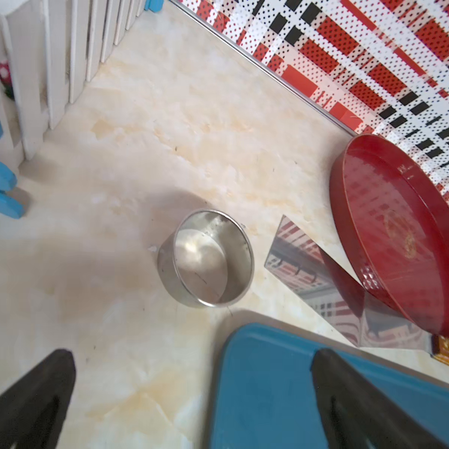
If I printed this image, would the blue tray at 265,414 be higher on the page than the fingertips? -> No
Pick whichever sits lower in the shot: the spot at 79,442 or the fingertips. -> The spot at 79,442
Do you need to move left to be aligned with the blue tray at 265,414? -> No
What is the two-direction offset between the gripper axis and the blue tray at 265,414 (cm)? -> 5.8 right, 12.4 down
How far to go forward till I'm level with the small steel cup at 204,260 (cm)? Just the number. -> 12.3
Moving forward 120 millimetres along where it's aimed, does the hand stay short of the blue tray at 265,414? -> No
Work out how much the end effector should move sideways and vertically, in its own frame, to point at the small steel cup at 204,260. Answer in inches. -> 0.5 right, 1.7 down
